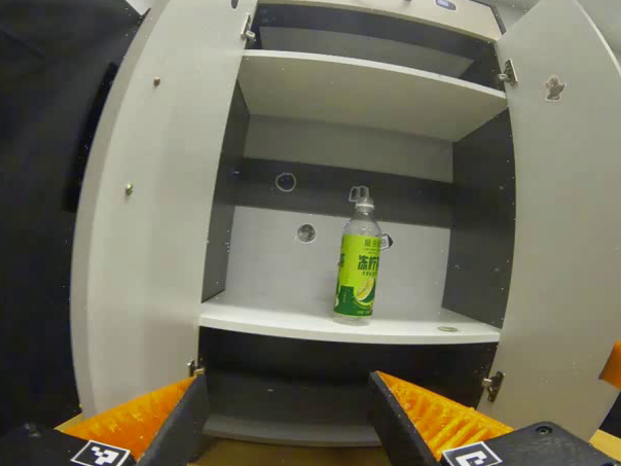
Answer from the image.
pixel of the open grey cabinet ... <369, 91>
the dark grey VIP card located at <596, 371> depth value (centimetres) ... Not in the image
